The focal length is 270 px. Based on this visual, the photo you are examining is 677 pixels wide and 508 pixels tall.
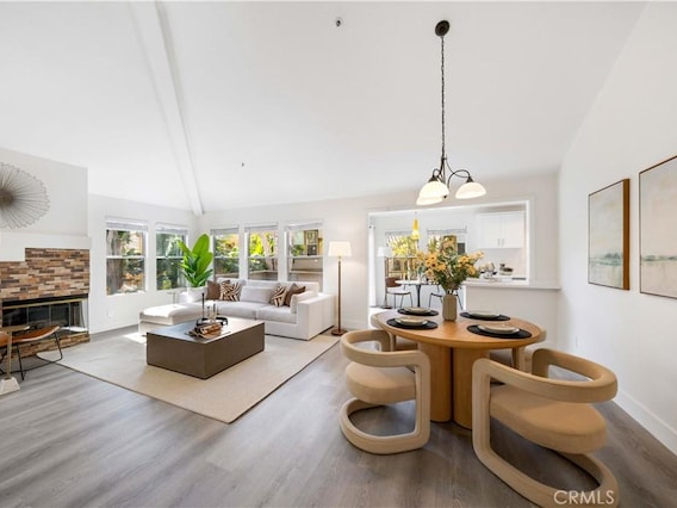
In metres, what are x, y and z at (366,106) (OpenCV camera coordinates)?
(0.31, -1.71, 3.17)

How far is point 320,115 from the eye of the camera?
3.37 metres

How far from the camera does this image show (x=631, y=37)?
227 centimetres

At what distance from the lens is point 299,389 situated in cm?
270

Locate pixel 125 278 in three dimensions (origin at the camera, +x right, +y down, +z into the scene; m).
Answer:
(-4.09, 0.46, 5.06)

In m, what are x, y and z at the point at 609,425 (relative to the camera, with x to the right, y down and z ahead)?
(2.11, 1.33, 2.22)

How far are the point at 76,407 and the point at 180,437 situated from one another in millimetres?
1166

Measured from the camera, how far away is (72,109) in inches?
123

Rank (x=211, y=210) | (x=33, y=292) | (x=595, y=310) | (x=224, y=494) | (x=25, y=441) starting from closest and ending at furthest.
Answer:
(x=224, y=494)
(x=25, y=441)
(x=595, y=310)
(x=33, y=292)
(x=211, y=210)

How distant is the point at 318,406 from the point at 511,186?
154 inches

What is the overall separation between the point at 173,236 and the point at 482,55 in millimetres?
6237

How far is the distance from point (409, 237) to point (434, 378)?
5215 mm

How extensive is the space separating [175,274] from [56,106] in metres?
3.63

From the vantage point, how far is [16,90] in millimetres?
2749

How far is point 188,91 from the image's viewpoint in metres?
3.28

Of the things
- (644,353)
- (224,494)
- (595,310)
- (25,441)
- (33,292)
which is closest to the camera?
(224,494)

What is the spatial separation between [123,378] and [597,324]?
4922mm

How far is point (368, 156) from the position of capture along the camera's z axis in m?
3.98

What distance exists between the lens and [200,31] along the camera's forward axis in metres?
2.62

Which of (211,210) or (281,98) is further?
(211,210)

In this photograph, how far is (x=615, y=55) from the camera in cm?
241

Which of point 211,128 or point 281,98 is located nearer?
point 281,98
